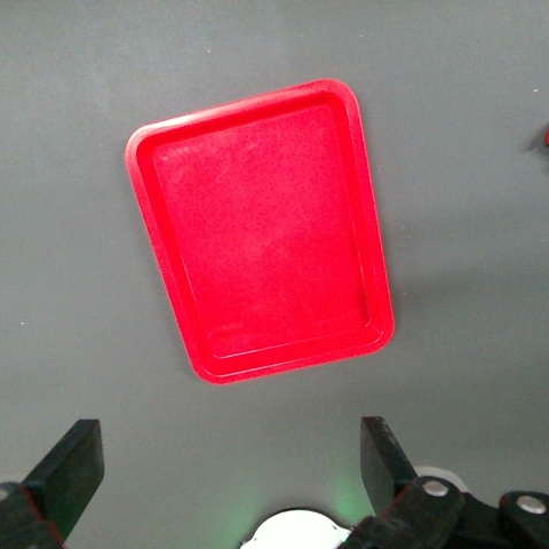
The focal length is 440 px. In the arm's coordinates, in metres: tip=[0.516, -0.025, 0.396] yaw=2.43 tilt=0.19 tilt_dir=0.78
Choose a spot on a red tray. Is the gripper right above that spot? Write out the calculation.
Red tray: at (264, 229)
Where the gripper would land: (257, 239)
Offset right in the image ≈ 0.010 m
Offset up in the image ≈ 0.013 m
Image right, in the arm's axes = (cos(yaw), sin(yaw)) = (cos(2.43), sin(2.43)) = (-0.757, 0.653)
Image up, in the arm's axes = (-sin(yaw), cos(yaw)) = (-0.653, -0.757)
Move = offset right * image right + offset up * image up = 0.010 * (-0.757, 0.653) + 0.013 * (-0.653, -0.757) = (-0.016, -0.003) m
New position = tip + move = (0.516, -0.025) + (-0.016, -0.003) = (0.500, -0.028) m
Distance to move = sqrt((-0.016)^2 + (-0.003)^2) = 0.016 m
Lined up (within 0.02 m)? 0.016 < 0.02, so yes
